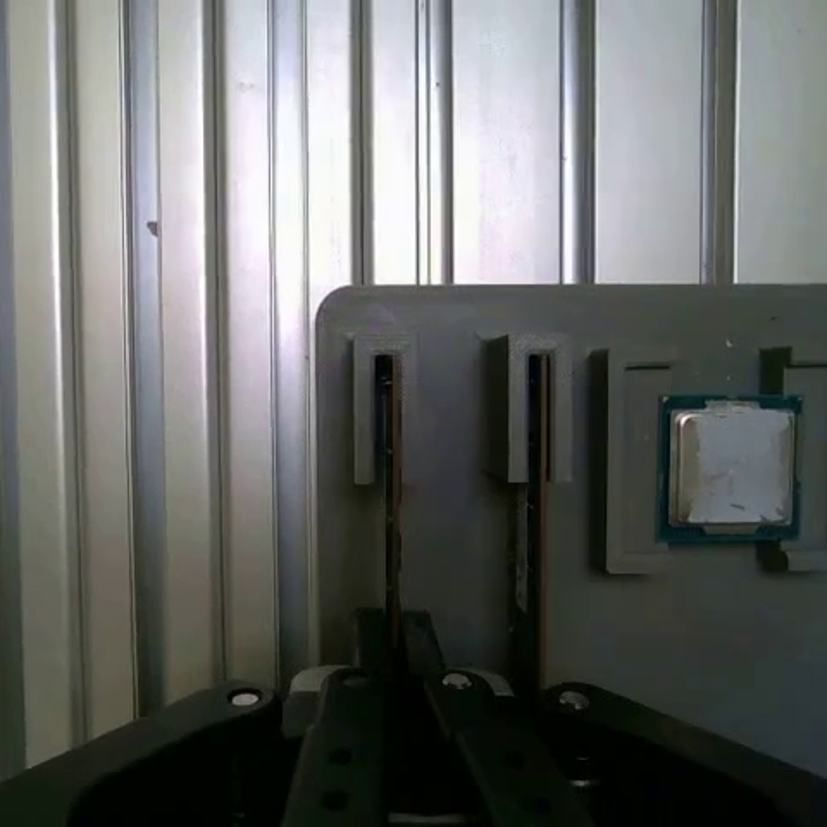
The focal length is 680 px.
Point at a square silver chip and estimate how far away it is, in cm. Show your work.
Position in the image: (733, 447)
Opposite edges: (732, 400), (732, 531)
Size in the image = 531 − 400 = 131 px
Real size ≈ 3.3 cm
Depth = focal length × real size ÷ size in the image = 680 × 3.3 ÷ 131 = 17.1 cm
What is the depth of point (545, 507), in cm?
16.6
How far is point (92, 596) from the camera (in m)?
0.186
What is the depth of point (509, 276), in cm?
18.3
